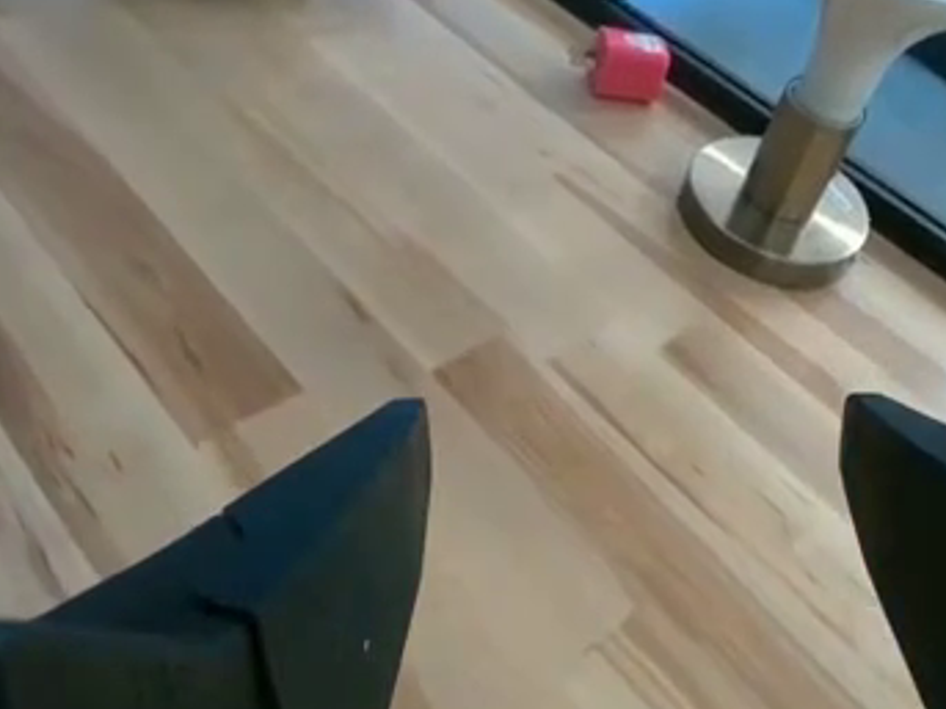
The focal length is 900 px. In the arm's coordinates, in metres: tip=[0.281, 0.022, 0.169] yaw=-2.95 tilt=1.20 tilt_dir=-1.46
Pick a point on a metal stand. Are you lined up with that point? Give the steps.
Metal stand: pixel (776, 211)
Where the gripper would land if it went straight down: below the image
Offset right in the image ≈ 0.128 m
Offset up in the image ≈ 0.288 m
Image right, in the arm's axes = (cos(yaw), sin(yaw)) = (cos(-2.95), sin(-2.95)) = (-0.982, -0.190)
Image up, in the arm's axes = (-sin(yaw), cos(yaw)) = (0.190, -0.982)
Move = offset right · image right + offset up · image up = 0.128 · (-0.982, -0.190) + 0.288 · (0.190, -0.982) = (-0.071, -0.307) m
New position = tip + move = (0.281, 0.022) + (-0.071, -0.307) = (0.210, -0.285) m
Length of the move = √((-0.071)² + (-0.307)²) = 0.315 m
Lined up (within 0.02 m)? 0.315 ≥ 0.02, so no
